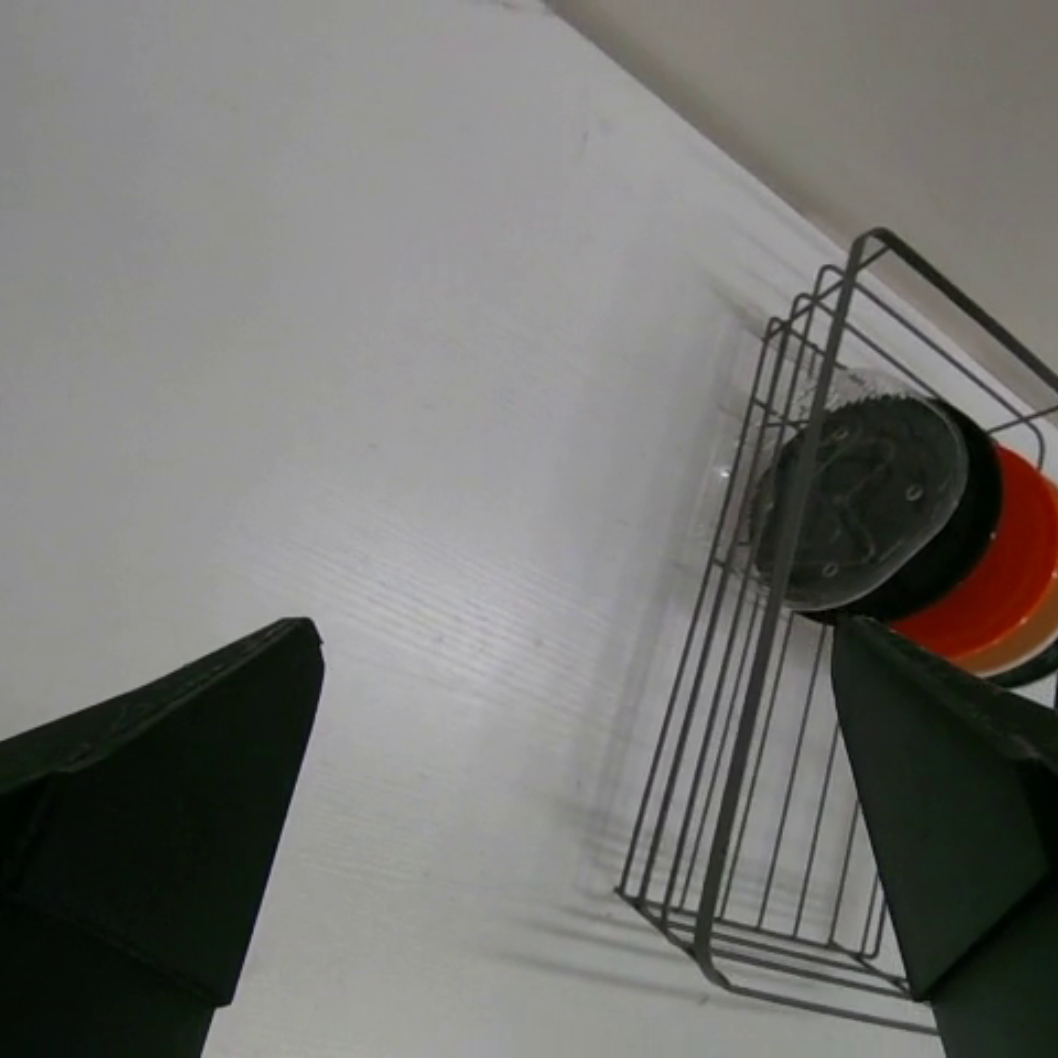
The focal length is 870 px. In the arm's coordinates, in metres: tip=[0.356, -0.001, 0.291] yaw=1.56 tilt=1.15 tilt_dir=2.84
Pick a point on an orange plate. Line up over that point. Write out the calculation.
Orange plate: pixel (1021, 563)
Where the gripper would land: (251, 670)
Gap right in the image ~ 0.378 m
Gap up in the image ~ 0.060 m
Image right, in the arm's axes = (cos(yaw), sin(yaw)) = (cos(1.56), sin(1.56)) = (0.011, 1.000)
Image up, in the arm's axes = (-sin(yaw), cos(yaw)) = (-1.000, 0.011)
Move = gap right * image right + gap up * image up = 0.378 * (0.011, 1.000) + 0.060 * (-1.000, 0.011) = (-0.056, 0.379) m
Goal = tip + move = (0.356, -0.001) + (-0.056, 0.379) = (0.300, 0.378) m
Length of the move = sqrt((-0.056)**2 + 0.379**2) = 0.383 m
Lined up before moving (within 0.02 m)? 0.383 >= 0.02, so no
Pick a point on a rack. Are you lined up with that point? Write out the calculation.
Rack: pixel (752, 869)
Where the gripper would land: (251, 670)
Gap right in the image ~ 0.291 m
Gap up in the image ~ -0.116 m
Image right, in the arm's axes = (cos(yaw), sin(yaw)) = (cos(1.56), sin(1.56)) = (0.011, 1.000)
Image up, in the arm's axes = (-sin(yaw), cos(yaw)) = (-1.000, 0.011)
Move = gap right * image right + gap up * image up = 0.291 * (0.011, 1.000) + (-0.116) * (-1.000, 0.011) = (0.119, 0.290) m
Goal = tip + move = (0.356, -0.001) + (0.119, 0.290) = (0.475, 0.289) m
Length of the move = sqrt(0.119**2 + 0.290**2) = 0.313 m
Lined up (within 0.02 m)? 0.313 >= 0.02, so no
